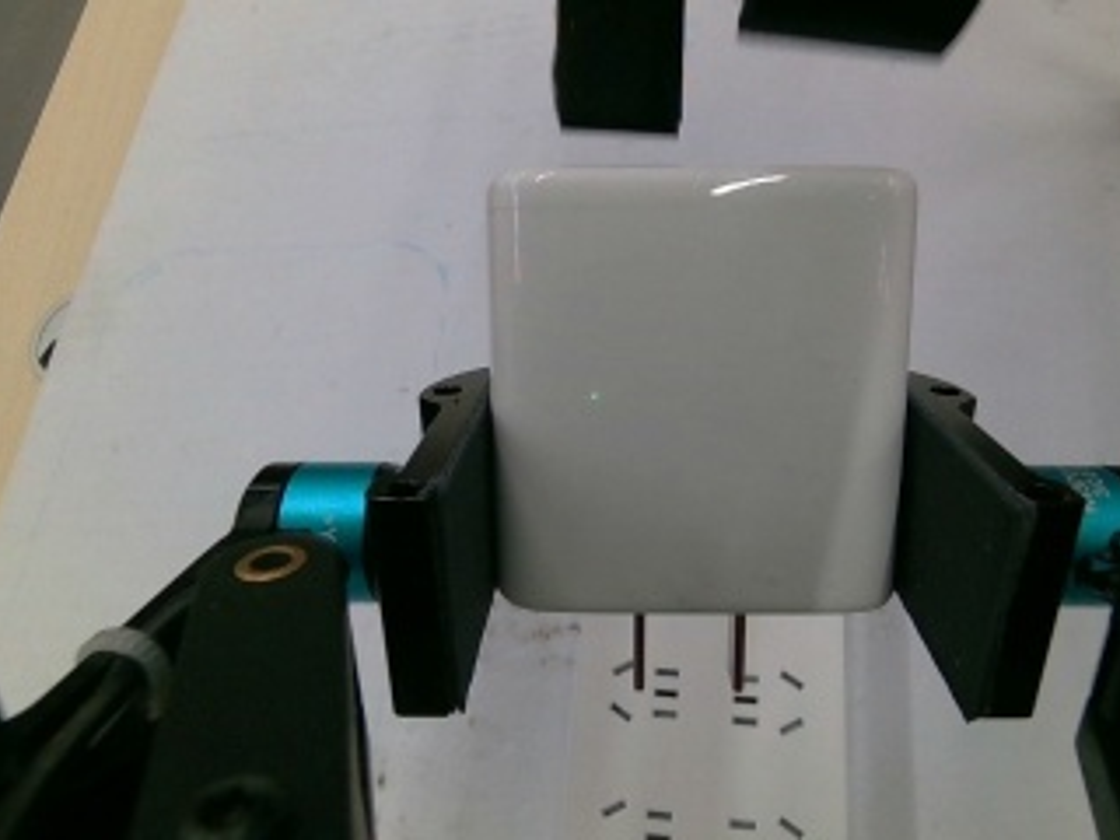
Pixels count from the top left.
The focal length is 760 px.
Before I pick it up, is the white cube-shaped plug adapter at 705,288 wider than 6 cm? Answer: no
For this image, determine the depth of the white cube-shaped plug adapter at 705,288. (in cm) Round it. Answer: around 8 cm
